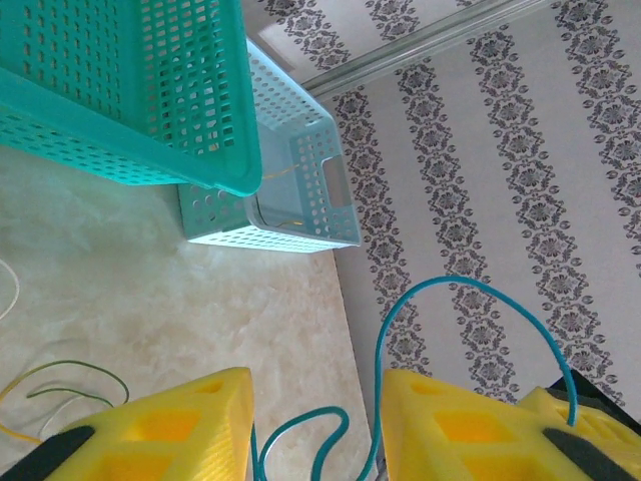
estimated 3D distance, the point at (477,140) to the point at (582,359)	0.388 m
further back: the point at (477,140) or the point at (223,384)	the point at (477,140)
the point at (506,431) depth estimate	0.064 m
closer to camera (the point at (369,115) vs the point at (542,372))	the point at (542,372)
lens-to-point at (592,73) distance	0.615 m
